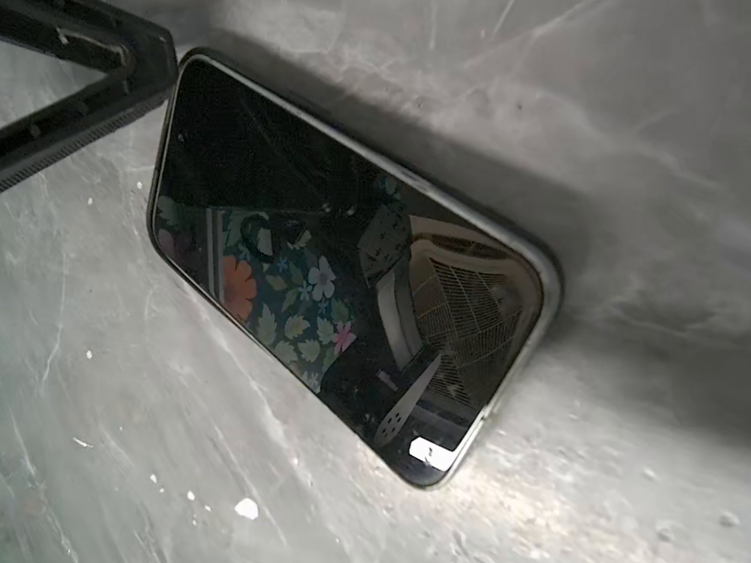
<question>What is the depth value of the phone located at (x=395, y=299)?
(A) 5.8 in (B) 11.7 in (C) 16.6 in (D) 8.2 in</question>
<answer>(A) 5.8 in</answer>
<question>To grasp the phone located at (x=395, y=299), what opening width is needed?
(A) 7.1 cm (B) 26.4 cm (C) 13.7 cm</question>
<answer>(A) 7.1 cm</answer>
